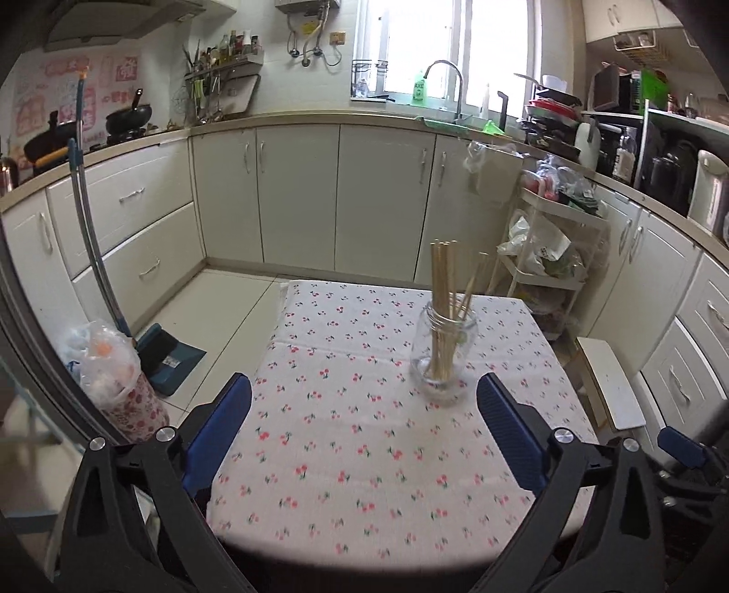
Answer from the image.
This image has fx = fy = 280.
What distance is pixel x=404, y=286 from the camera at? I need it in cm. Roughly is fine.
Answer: 132 cm
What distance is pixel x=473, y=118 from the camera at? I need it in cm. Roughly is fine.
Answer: 122 cm
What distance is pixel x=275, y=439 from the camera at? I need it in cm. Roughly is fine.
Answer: 29 cm
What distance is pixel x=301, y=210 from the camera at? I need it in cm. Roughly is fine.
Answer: 117 cm
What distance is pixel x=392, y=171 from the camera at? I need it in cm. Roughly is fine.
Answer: 103 cm
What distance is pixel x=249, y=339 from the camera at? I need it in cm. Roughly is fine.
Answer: 103 cm
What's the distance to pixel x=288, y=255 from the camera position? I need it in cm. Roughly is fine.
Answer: 132 cm
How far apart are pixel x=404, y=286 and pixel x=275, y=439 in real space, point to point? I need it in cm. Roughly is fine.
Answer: 110 cm
